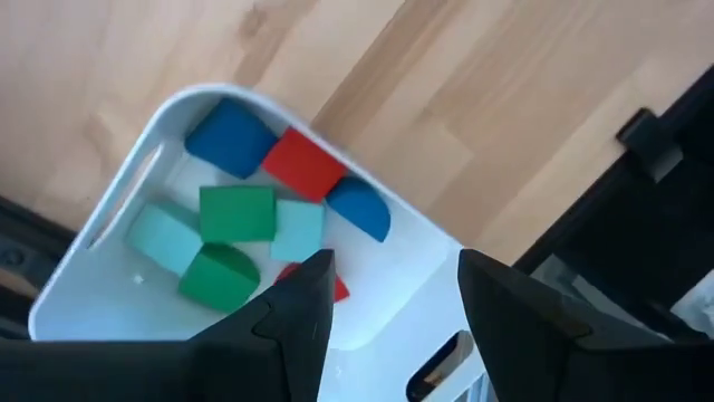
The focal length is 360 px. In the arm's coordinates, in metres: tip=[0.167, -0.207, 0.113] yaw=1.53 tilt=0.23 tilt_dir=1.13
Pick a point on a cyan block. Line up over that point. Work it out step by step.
Cyan block: at (164, 236)
Where the gripper would land: (341, 166)
Offset right in the image ≈ -0.099 m
Offset up in the image ≈ -0.036 m
Image right, in the arm's axes = (cos(yaw), sin(yaw)) = (cos(1.53), sin(1.53)) = (0.041, 0.999)
Image up, in the arm's axes = (-sin(yaw), cos(yaw)) = (-0.999, 0.041)
Move = offset right × image right + offset up × image up = -0.099 × (0.041, 0.999) + (-0.036) × (-0.999, 0.041) = (0.032, -0.100) m
New position = tip + move = (0.167, -0.207) + (0.032, -0.100) = (0.199, -0.307) m
Distance to move = √(0.032² + (-0.100)²) = 0.105 m
Lined up to begin with (within 0.02 m)? 0.105 ≥ 0.02, so no
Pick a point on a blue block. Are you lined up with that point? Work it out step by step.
Blue block: at (231, 140)
Where the gripper would land: (341, 166)
Offset right in the image ≈ -0.054 m
Offset up in the image ≈ 0.017 m
Image right, in the arm's axes = (cos(yaw), sin(yaw)) = (cos(1.53), sin(1.53)) = (0.041, 0.999)
Image up, in the arm's axes = (-sin(yaw), cos(yaw)) = (-0.999, 0.041)
Move = offset right × image right + offset up × image up = -0.054 × (0.041, 0.999) + 0.017 × (-0.999, 0.041) = (-0.019, -0.053) m
New position = tip + move = (0.167, -0.207) + (-0.019, -0.053) = (0.148, -0.260) m
Distance to move = √((-0.019)² + (-0.053)²) = 0.056 m
Lined up (within 0.02 m)? 0.056 ≥ 0.02, so no
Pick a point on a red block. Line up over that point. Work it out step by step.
Red block: at (301, 165)
Where the gripper would land: (341, 166)
Offset right in the image ≈ -0.020 m
Offset up in the image ≈ 0.002 m
Image right, in the arm's axes = (cos(yaw), sin(yaw)) = (cos(1.53), sin(1.53)) = (0.041, 0.999)
Image up, in the arm's axes = (-sin(yaw), cos(yaw)) = (-0.999, 0.041)
Move = offset right × image right + offset up × image up = -0.020 × (0.041, 0.999) + 0.002 × (-0.999, 0.041) = (-0.003, -0.020) m
New position = tip + move = (0.167, -0.207) + (-0.003, -0.020) = (0.164, -0.227) m
Distance to move = √((-0.003)² + (-0.020)²) = 0.02022 m
Lined up to begin with (within 0.02 m)? 0.02022 ≥ 0.02, so no
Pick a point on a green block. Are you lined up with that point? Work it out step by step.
Green block: at (239, 206)
Where the gripper would land: (341, 166)
Offset right in the image ≈ -0.055 m
Offset up in the image ≈ -0.020 m
Image right, in the arm's axes = (cos(yaw), sin(yaw)) = (cos(1.53), sin(1.53)) = (0.041, 0.999)
Image up, in the arm's axes = (-sin(yaw), cos(yaw)) = (-0.999, 0.041)
Move = offset right × image right + offset up × image up = -0.055 × (0.041, 0.999) + (-0.020) × (-0.999, 0.041) = (0.018, -0.056) m
New position = tip + move = (0.167, -0.207) + (0.018, -0.056) = (0.185, -0.263) m
Distance to move = √(0.018² + (-0.056)²) = 0.059 m
Lined up (within 0.02 m)? 0.059 ≥ 0.02, so no
